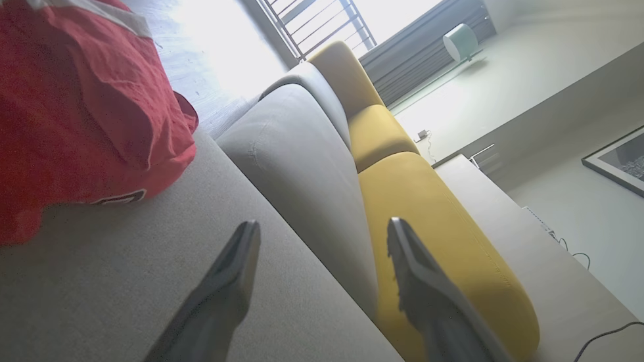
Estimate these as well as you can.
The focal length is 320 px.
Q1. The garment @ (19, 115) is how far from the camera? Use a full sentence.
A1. From the lens, the garment @ (19, 115) is about 159 mm away.

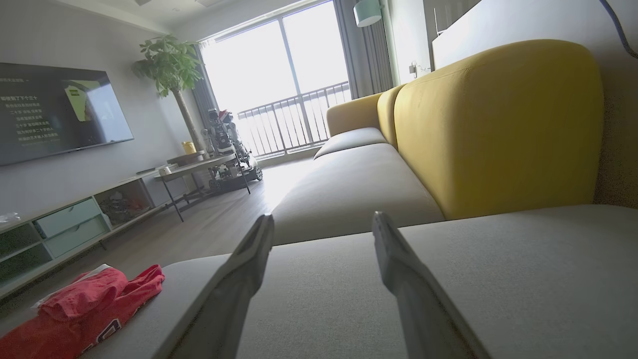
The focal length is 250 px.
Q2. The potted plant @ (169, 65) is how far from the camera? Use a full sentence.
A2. From the lens, the potted plant @ (169, 65) is about 2801 mm away.

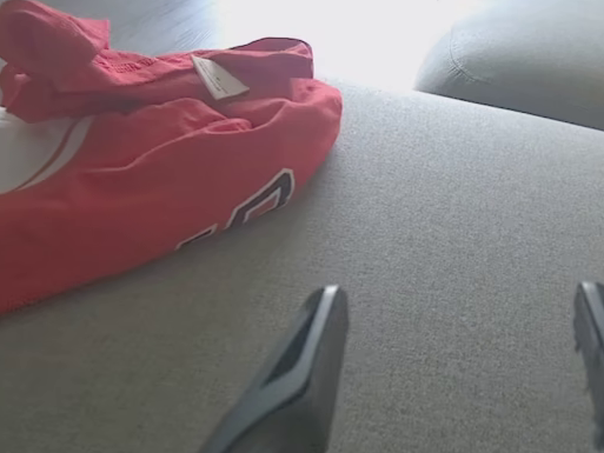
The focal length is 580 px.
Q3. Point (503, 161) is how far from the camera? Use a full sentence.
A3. From the lens, point (503, 161) is about 361 mm away.

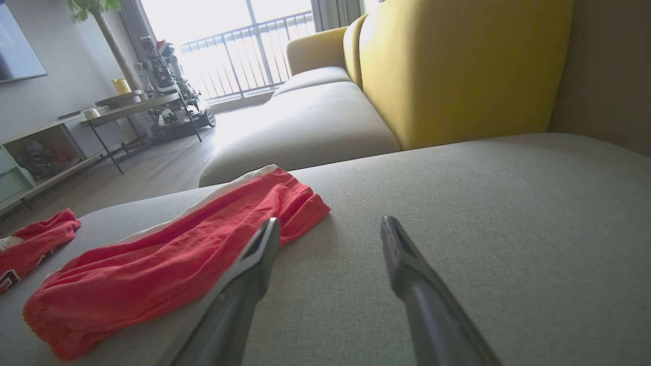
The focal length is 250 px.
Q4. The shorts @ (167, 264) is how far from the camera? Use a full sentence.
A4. From the lens, the shorts @ (167, 264) is about 225 mm away.

